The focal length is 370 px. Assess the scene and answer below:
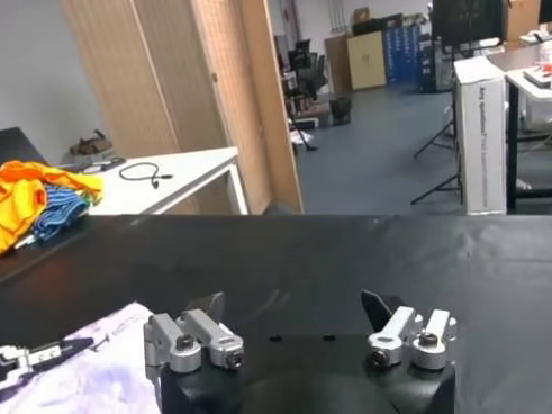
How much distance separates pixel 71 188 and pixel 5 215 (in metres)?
0.164

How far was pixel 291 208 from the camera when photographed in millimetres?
2645

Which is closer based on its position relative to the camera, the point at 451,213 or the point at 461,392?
the point at 461,392

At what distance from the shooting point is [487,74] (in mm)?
1097

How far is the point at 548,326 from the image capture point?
0.337m

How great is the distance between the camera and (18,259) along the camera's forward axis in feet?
2.609

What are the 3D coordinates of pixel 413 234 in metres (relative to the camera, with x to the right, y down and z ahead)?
(0.199, 0.040, 0.536)

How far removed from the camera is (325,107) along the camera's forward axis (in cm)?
548.8

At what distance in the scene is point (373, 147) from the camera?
12.565 ft

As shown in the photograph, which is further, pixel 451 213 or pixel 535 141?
pixel 535 141

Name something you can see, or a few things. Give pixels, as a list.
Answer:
- shirt [94,372]

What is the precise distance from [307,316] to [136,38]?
2156mm

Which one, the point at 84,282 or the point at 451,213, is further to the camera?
the point at 451,213

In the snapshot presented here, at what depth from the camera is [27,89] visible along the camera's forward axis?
3.468m

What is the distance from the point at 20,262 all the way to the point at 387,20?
657.4 centimetres

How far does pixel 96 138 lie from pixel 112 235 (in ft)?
10.689

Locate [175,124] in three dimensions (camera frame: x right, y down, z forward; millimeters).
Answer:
(-625, -515, 2322)

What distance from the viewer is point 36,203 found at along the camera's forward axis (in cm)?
89.6
